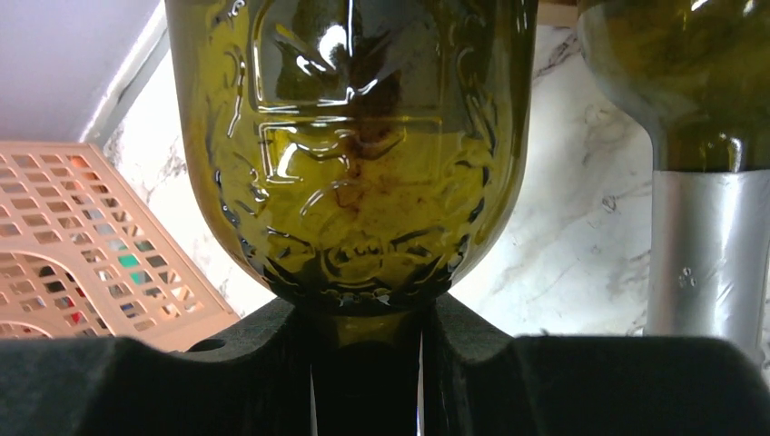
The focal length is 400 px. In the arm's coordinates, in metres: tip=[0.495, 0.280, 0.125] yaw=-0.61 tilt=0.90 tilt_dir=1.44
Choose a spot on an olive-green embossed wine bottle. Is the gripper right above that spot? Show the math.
Olive-green embossed wine bottle: pixel (696, 85)
Where the gripper would land: (466, 236)
Offset right in the image ≈ 0.096 m
Offset up in the image ≈ 0.058 m
Image right, in the arm's axes = (cos(yaw), sin(yaw)) = (cos(-0.61), sin(-0.61)) = (0.820, -0.573)
Image up, in the arm's axes = (-sin(yaw), cos(yaw)) = (0.573, 0.820)
Move = offset right × image right + offset up × image up = 0.096 × (0.820, -0.573) + 0.058 × (0.573, 0.820) = (0.112, -0.007) m
Goal = tip + move = (0.495, 0.280) + (0.112, -0.007) = (0.607, 0.273) m
Length of the move = √(0.112² + (-0.007)²) = 0.112 m
Lined up (within 0.02 m)? 0.112 ≥ 0.02, so no
